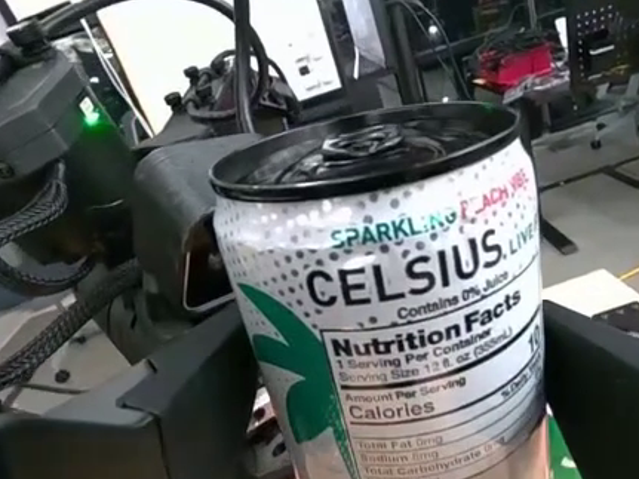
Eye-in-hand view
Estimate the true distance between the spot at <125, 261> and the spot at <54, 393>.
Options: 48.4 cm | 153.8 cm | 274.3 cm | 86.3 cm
274.3 cm
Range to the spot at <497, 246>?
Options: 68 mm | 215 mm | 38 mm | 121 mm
68 mm
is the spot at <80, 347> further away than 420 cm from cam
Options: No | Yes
No
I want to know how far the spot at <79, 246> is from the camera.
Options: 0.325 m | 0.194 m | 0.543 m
0.194 m
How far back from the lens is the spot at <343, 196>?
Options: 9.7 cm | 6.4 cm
6.4 cm
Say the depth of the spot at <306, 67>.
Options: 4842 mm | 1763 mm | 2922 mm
2922 mm
